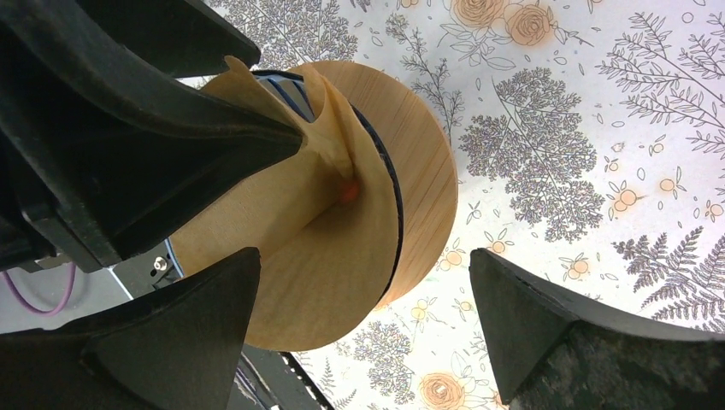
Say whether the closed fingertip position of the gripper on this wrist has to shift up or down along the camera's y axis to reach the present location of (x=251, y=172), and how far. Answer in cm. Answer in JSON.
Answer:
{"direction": "up", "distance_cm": 3.2}

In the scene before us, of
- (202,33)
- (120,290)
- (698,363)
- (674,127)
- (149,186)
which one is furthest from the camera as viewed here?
(120,290)

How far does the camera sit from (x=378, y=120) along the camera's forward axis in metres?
0.16

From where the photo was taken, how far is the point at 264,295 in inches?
5.99

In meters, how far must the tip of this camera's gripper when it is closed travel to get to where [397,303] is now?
0.20

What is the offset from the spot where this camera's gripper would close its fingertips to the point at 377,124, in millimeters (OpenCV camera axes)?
(6, -55, 11)

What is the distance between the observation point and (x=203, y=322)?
9.7cm

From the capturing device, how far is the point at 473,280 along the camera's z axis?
14.4cm

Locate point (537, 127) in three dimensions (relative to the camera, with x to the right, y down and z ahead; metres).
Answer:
(0.126, -0.060, 0.271)

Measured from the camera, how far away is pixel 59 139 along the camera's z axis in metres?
0.07

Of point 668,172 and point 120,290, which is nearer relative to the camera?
point 668,172

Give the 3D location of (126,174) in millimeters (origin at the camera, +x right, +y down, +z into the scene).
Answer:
(-66, -10, 101)

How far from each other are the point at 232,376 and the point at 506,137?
24.4 cm

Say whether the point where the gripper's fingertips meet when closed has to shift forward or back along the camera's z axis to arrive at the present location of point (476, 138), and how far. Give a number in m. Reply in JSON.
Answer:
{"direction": "forward", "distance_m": 0.136}

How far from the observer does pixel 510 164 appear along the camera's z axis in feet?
0.92

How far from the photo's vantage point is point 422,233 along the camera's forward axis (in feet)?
0.54

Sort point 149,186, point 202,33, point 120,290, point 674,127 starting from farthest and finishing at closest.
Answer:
point 120,290 > point 674,127 > point 202,33 > point 149,186

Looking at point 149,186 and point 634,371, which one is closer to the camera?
point 634,371

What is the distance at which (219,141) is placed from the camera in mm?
114

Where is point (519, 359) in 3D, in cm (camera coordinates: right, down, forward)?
(4.2, 4.1, 10.0)

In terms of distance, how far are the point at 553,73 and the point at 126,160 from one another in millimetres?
270

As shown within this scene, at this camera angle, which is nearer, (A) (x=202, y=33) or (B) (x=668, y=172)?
(A) (x=202, y=33)

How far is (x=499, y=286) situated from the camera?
0.12 metres

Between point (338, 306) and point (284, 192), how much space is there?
0.05 m

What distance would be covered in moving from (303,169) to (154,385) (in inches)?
3.81

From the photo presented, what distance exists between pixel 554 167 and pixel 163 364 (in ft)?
0.90

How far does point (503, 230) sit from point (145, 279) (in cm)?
38.4
